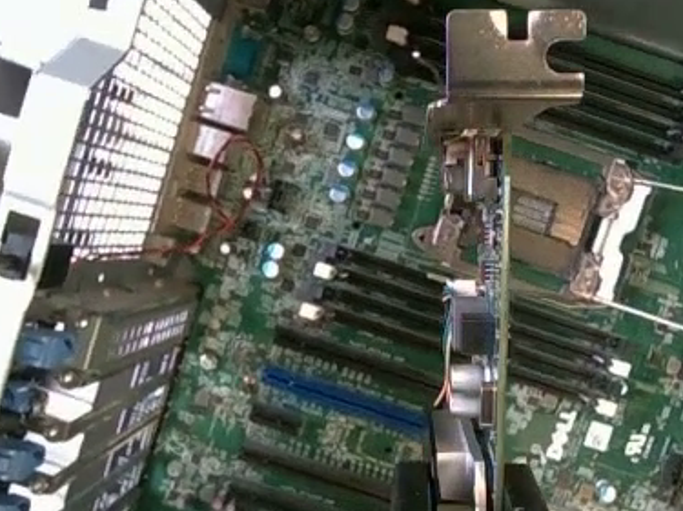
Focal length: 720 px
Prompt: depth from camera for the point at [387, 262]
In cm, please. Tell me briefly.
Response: Roughly 34.8 cm.

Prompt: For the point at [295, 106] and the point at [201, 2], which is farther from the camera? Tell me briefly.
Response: The point at [295, 106].

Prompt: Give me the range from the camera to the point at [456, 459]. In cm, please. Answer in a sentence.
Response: I'd estimate 13.9 cm.

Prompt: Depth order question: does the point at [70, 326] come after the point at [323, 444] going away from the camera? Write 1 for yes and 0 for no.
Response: 0

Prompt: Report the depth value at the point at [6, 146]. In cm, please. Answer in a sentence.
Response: That's 39.2 cm.

